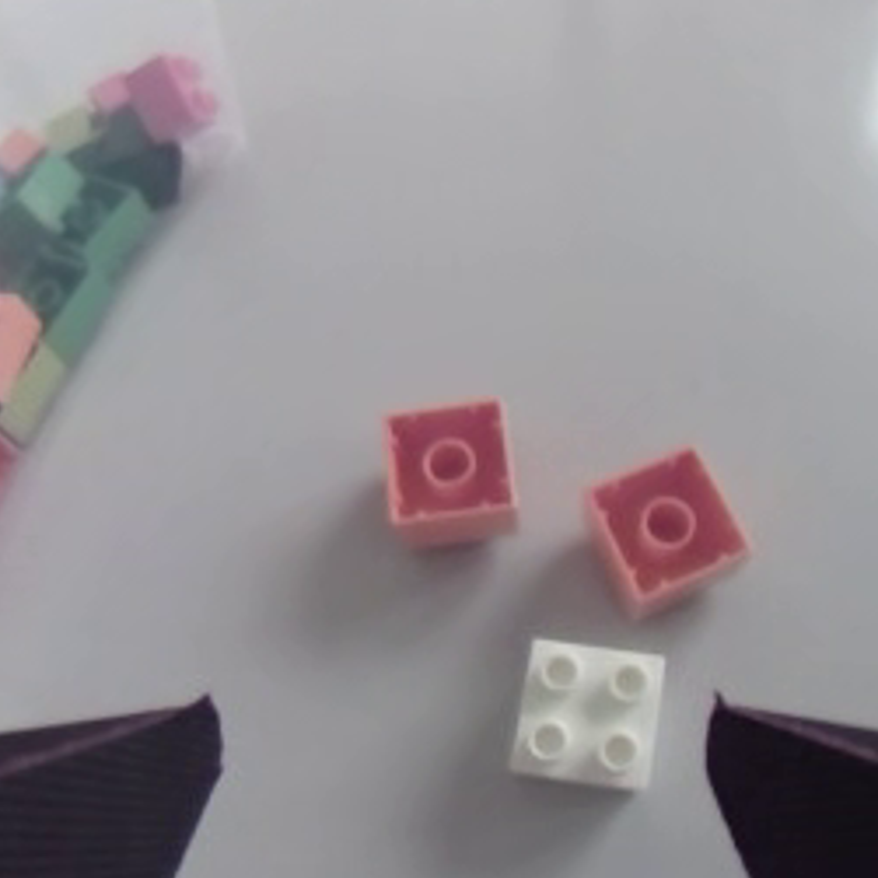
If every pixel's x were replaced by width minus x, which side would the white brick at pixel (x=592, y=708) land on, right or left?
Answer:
left
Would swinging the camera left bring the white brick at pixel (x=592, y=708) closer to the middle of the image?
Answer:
no
